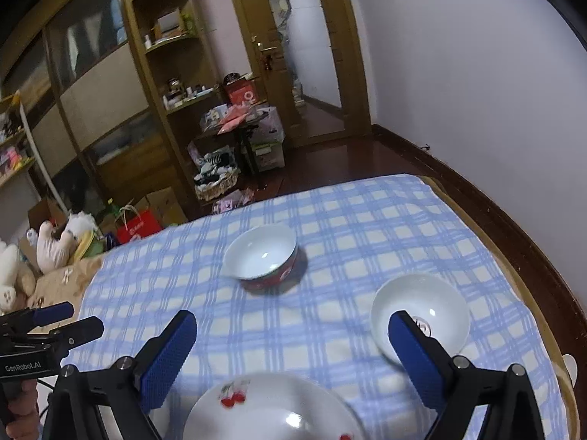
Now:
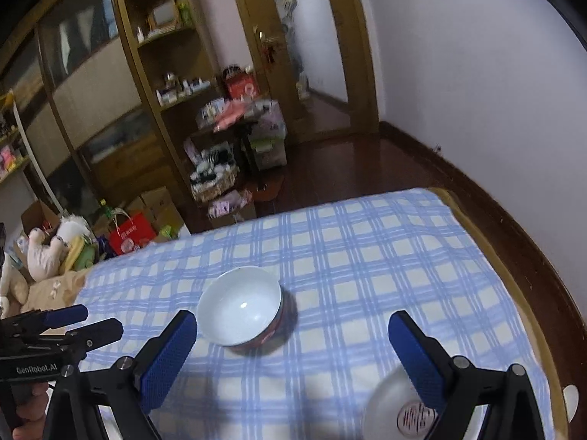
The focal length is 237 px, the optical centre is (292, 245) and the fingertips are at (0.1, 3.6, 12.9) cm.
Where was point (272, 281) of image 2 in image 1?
[287, 234]
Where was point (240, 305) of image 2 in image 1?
[260, 256]
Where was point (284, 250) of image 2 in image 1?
[293, 218]
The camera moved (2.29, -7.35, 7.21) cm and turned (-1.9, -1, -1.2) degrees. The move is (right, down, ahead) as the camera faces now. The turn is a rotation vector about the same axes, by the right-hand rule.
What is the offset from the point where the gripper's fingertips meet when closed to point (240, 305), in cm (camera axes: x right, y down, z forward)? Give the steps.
In image 1: (260, 256)
Lens distortion: small
Corrected for the turn = (260, 256) rotated by (1.9, 1, 1.2) degrees = (264, 247)
Shift in y = 247 - 305 = -58 px
Pixels from centre = 247 - 245 = 2 px
Depth = (focal length * move down - pixels from centre * move ahead) / shift = (237 * (-7.35) - 2 * 7.21) / (-58) = (-1741.95 - 14.42) / (-58) = -1756.37 / (-58) = 30.3 cm
Right of the camera ≈ -7.0 cm
Down from the camera ≈ 8.0 cm
From the fingertips = (right, down, depth) - fingertips = (-7.0, 8.0, 30.3) - (0.1, 3.6, 12.9) = (-7.1, 4.4, 17.4) cm
Would the fingertips close on that exact spot? no
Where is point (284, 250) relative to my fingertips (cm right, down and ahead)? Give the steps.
In image 1: (293, 218)
Lens distortion: small
Corrected for the turn = (293, 218) rotated by (1.9, 1, 1.2) degrees = (298, 210)
Shift in y = 210 - 250 = -40 px
Pixels from centre = 210 - 245 = -35 px
Depth = (focal length * move down - pixels from centre * move ahead) / shift = (237 * (-7.35) - (-35) * 7.21) / (-40) = (-1741.95 - (-252.35)) / (-40) = -1489.6 / (-40) = 37.2 cm
Right of the camera = (x - centre x) * depth / focal length = (284 - 292) * 37.2 / 237 = -1.3 cm
Down from the camera = (y - centre y) * depth / focal length = (250 - 245) * 37.2 / 237 = 0.8 cm
From the fingertips = (right, down, depth) - fingertips = (-1.3, 0.8, 37.2) - (0.1, 3.6, 12.9) = (-1.4, -2.8, 24.3) cm
Would the fingertips close on that exact spot? no
